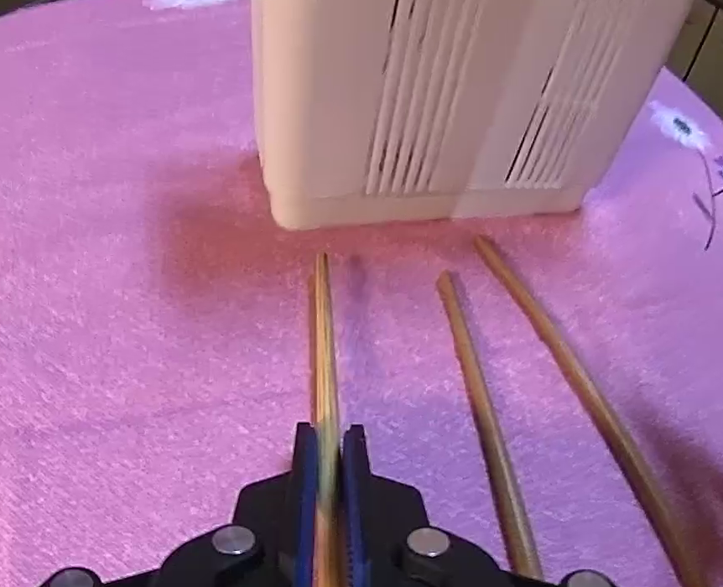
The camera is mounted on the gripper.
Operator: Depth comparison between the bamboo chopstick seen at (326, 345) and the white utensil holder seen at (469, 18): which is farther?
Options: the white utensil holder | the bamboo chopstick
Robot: the bamboo chopstick
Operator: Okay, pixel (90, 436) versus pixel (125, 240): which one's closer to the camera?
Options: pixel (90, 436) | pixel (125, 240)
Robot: pixel (90, 436)
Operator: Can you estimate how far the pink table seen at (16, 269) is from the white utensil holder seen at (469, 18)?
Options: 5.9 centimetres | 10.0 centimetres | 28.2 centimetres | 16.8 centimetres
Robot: 16.8 centimetres
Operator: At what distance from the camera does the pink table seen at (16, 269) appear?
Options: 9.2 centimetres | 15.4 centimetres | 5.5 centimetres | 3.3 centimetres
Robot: 15.4 centimetres
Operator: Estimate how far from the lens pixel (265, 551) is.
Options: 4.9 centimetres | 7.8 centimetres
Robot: 7.8 centimetres
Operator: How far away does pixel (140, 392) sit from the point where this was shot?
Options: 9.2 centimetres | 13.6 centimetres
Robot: 13.6 centimetres
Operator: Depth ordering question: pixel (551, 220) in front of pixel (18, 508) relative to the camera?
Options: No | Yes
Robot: No
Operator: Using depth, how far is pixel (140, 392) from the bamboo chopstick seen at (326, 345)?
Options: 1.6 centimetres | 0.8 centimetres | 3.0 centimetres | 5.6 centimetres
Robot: 5.6 centimetres
